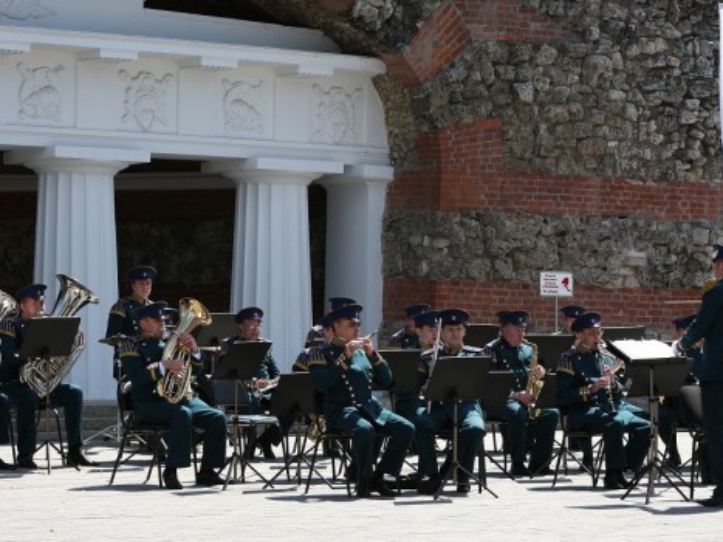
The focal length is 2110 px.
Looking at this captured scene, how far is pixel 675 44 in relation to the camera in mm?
26727

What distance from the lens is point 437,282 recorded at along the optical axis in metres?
25.9

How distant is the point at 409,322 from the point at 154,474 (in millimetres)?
3836

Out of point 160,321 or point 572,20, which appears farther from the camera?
point 572,20

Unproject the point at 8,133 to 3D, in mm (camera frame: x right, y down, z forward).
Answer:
(-3946, -1532, 23632)

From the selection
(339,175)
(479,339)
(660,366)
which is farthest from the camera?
(339,175)

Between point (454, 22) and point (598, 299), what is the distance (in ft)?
12.7

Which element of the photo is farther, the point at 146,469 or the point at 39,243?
the point at 39,243

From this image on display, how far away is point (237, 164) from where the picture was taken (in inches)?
1002

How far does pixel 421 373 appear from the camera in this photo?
18.5 metres

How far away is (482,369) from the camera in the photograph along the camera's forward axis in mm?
17592

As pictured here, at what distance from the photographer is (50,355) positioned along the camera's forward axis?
19.2 metres

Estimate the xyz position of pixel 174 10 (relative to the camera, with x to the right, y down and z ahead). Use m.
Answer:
(-2.52, -3.51, 28.46)

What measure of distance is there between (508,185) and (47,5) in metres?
6.03

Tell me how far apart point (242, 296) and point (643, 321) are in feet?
16.8

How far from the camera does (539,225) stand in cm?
2604

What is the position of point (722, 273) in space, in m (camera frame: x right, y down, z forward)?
(2.89, 0.02, 16.93)

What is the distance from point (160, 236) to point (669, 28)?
792 centimetres

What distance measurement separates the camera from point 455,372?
690 inches

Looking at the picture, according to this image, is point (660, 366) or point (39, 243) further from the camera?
point (39, 243)

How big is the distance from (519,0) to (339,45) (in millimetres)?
2286

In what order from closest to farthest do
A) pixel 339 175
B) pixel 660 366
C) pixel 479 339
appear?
pixel 660 366 → pixel 479 339 → pixel 339 175

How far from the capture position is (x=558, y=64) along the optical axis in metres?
26.1
